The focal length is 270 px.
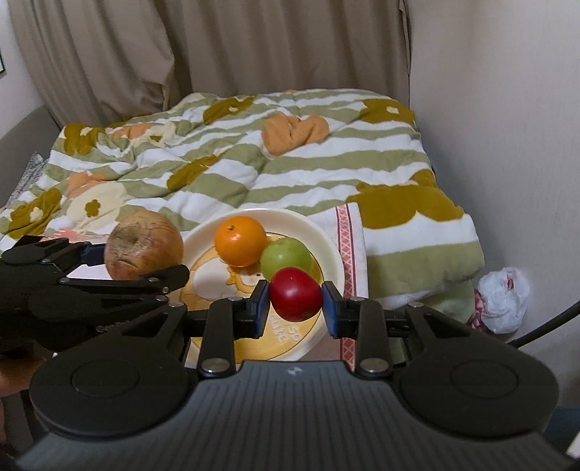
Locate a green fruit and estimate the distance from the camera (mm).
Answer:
(286, 256), 256 mm

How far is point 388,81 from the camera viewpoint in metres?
1.171

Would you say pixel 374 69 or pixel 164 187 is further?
pixel 374 69

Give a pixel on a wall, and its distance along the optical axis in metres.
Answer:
(507, 126), 0.467 metres

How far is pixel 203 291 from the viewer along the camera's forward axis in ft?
0.947

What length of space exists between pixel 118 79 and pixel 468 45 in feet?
5.002

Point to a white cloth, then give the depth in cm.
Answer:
(347, 232), 33.1 cm

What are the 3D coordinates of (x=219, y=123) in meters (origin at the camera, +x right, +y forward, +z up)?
(-0.294, 1.000, 0.405)

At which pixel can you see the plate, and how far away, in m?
(318, 232), 0.291 m

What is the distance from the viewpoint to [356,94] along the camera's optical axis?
1.033m

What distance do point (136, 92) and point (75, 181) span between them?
24.28 inches

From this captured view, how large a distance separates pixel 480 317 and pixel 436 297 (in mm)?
193

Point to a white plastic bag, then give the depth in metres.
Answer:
[501,299], 0.468 metres

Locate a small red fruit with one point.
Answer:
[295,294]

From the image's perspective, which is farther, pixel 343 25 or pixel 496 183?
pixel 343 25

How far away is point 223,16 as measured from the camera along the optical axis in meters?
0.963

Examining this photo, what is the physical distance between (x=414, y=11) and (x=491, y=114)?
61.0 cm

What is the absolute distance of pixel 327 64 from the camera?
3.798ft

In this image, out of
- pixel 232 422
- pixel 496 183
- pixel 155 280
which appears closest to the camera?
pixel 232 422

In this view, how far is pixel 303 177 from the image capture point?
2.342 ft

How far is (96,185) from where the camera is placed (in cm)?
78.9

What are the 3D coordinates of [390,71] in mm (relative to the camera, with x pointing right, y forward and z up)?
(475, 1118, 757)

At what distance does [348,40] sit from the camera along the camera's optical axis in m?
1.058
